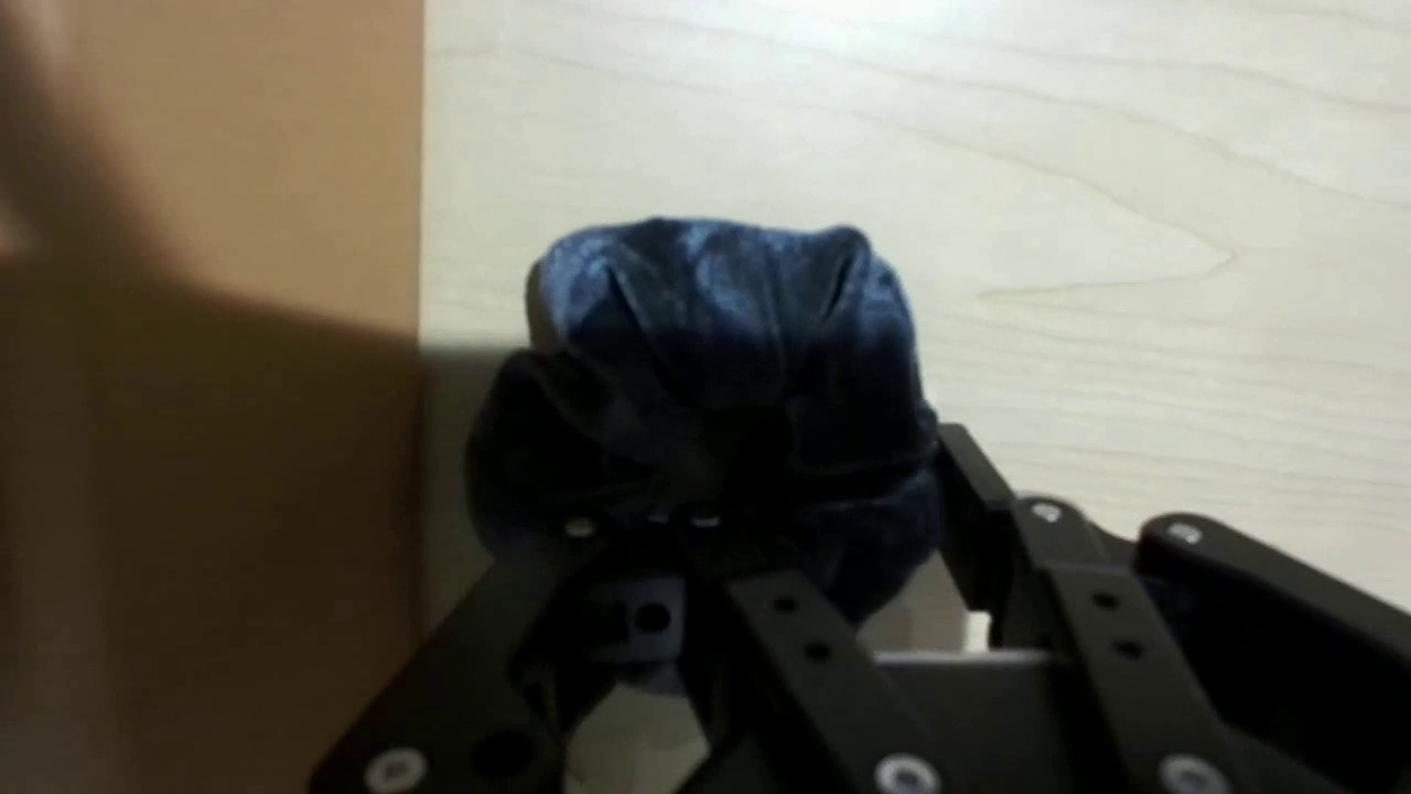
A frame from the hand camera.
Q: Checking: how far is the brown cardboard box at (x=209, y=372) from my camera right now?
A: approximately 104 millimeters
